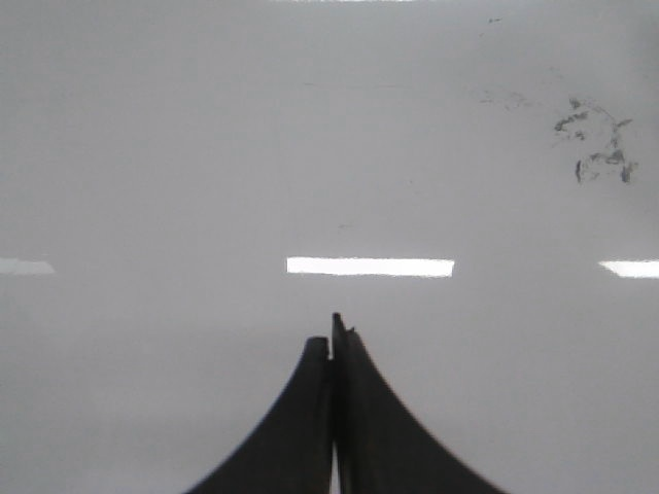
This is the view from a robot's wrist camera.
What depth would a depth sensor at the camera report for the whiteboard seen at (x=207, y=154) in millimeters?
The z-distance from the camera to the whiteboard seen at (x=207, y=154) is 341 mm.
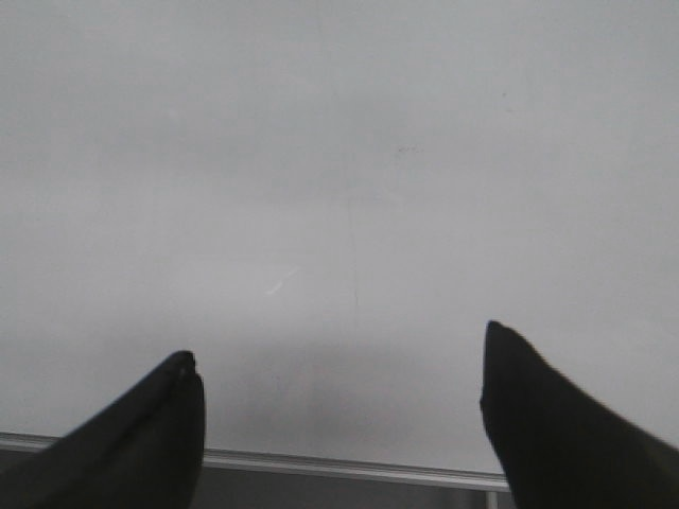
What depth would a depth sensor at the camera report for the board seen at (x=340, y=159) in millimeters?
The z-distance from the camera to the board seen at (x=340, y=159) is 270 mm.
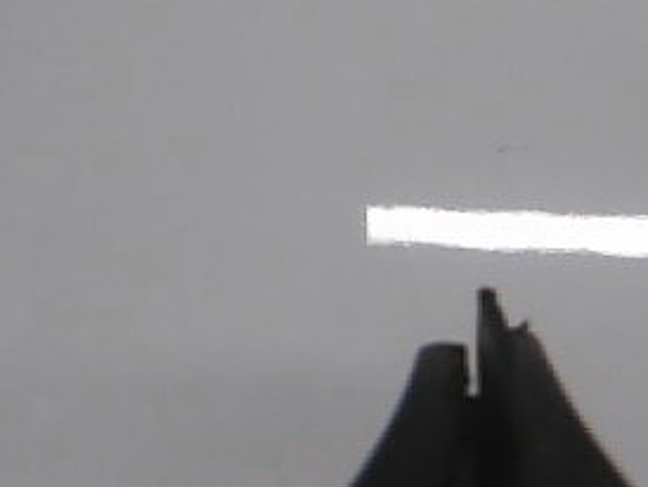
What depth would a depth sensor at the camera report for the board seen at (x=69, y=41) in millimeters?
The z-distance from the camera to the board seen at (x=69, y=41) is 351 mm.
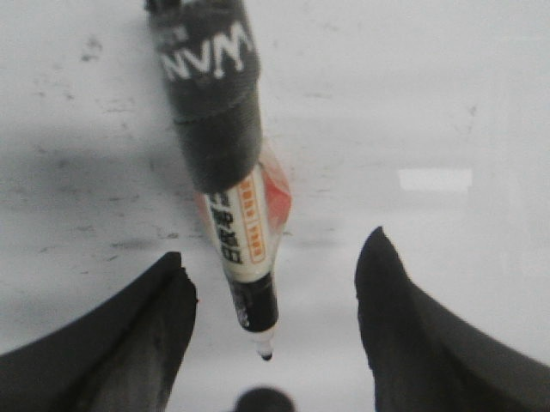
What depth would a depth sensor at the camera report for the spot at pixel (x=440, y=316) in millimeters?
The z-distance from the camera to the spot at pixel (x=440, y=316) is 81 mm.
